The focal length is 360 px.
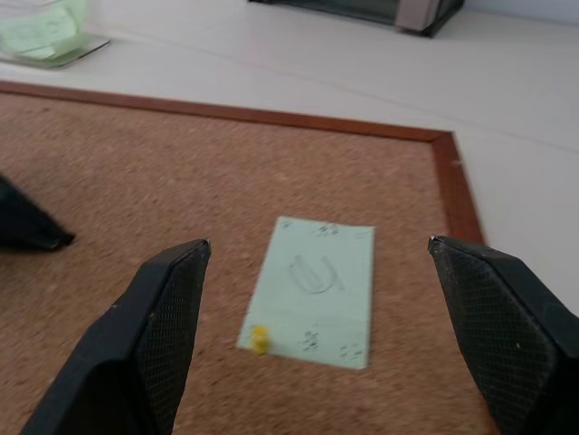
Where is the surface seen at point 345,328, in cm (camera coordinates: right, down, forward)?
(2.5, 4.6, 14.7)

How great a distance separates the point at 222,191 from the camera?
0.207 m

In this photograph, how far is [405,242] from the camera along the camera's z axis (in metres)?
0.183

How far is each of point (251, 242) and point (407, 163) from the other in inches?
4.77

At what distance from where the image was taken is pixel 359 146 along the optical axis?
24.6 centimetres

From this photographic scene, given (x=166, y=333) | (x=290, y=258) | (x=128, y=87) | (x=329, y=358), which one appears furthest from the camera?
(x=128, y=87)

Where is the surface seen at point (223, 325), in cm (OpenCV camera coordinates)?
(-2.6, 4.4, 14.6)

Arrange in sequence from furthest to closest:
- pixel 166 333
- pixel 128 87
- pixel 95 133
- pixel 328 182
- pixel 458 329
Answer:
pixel 128 87, pixel 95 133, pixel 328 182, pixel 458 329, pixel 166 333

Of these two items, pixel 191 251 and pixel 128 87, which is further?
pixel 128 87

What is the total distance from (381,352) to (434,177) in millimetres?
127

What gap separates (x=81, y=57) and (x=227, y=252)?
1.133ft

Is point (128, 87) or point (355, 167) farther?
point (128, 87)

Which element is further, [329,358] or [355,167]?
[355,167]

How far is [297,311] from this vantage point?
0.153 metres

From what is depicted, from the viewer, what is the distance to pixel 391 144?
248mm

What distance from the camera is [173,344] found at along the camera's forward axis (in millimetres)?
73

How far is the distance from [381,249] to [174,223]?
10.7cm

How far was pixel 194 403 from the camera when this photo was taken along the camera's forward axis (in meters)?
0.124

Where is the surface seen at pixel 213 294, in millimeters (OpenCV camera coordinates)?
(-32, 34, 157)

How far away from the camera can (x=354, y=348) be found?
0.463ft

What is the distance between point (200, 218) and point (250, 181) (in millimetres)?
41

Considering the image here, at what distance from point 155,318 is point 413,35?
0.507 m

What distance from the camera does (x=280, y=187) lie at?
211 mm
